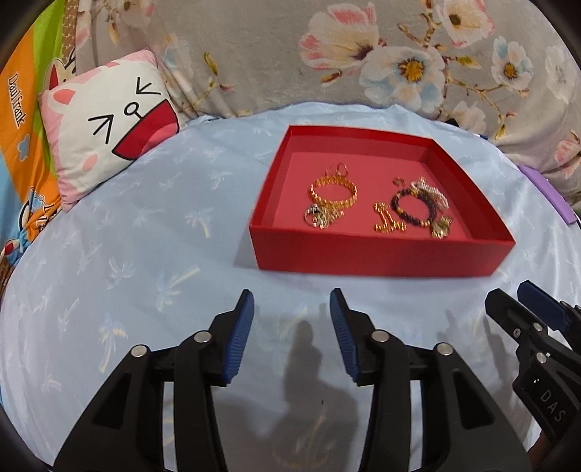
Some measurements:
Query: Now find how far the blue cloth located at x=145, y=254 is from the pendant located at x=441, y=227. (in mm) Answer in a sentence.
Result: As the crow flies, the pendant located at x=441, y=227 to the blue cloth located at x=145, y=254 is 322mm.
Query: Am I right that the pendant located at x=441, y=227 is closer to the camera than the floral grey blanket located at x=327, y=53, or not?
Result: yes
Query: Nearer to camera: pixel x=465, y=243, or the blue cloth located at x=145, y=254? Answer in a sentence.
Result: Of pixel x=465, y=243 and the blue cloth located at x=145, y=254, the one in front from the camera's view is pixel x=465, y=243.
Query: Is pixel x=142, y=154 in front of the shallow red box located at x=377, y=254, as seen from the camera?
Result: no
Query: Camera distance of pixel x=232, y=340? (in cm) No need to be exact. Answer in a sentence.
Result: The depth of pixel x=232, y=340 is 8cm.
